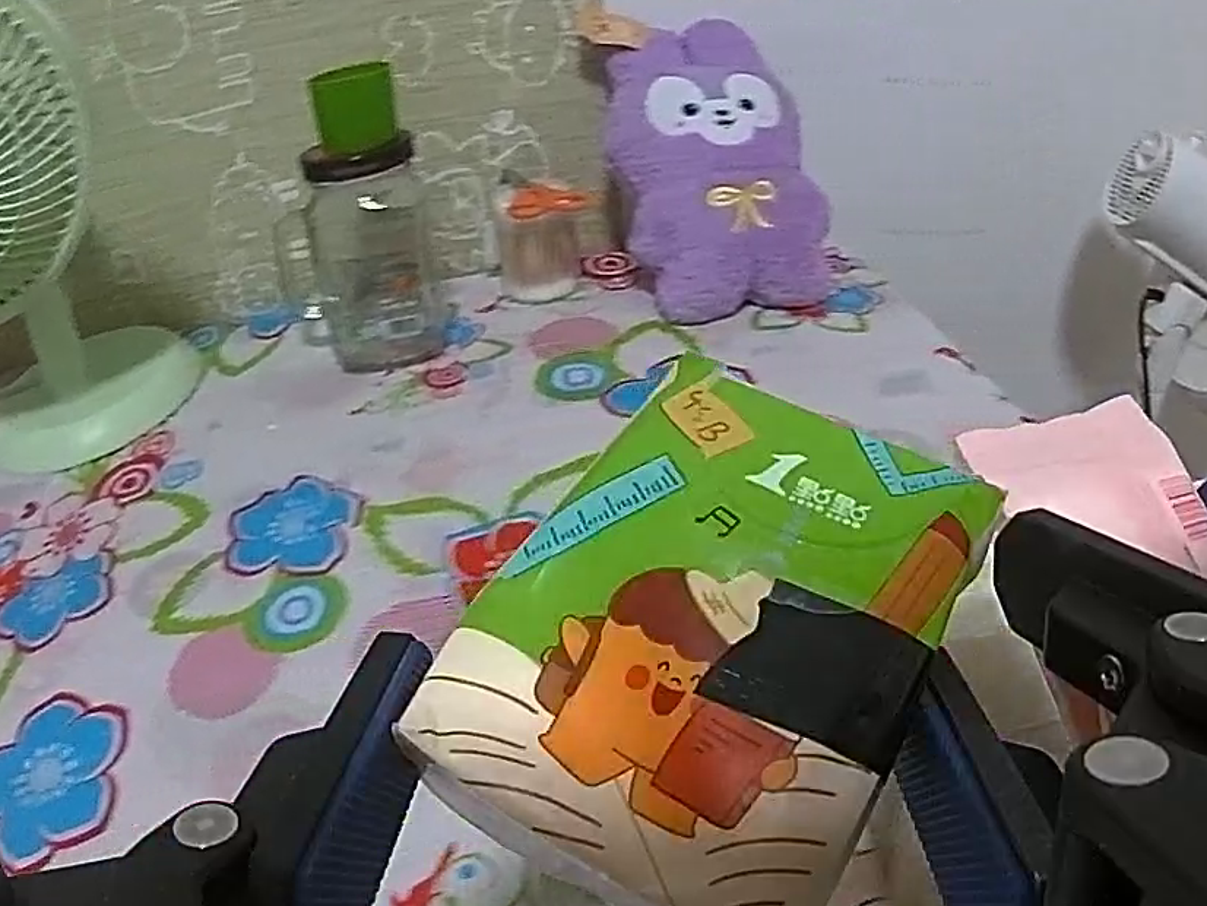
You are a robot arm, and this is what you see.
1. Suppose the image is rotated 180 degrees. Which of the purple plush rabbit or the pink pack at (1086, 466) would end up nearer the bottom edge?
the purple plush rabbit
2. Between the purple plush rabbit and the pink pack at (1086, 466), which would min() with key set to pixel x return, the purple plush rabbit or the pink pack at (1086, 466)?
the purple plush rabbit
3. To crop away whatever lies beyond the pink pack at (1086, 466), on the side opposite the purple plush rabbit, which edge of the image would you trim, left or right?
right
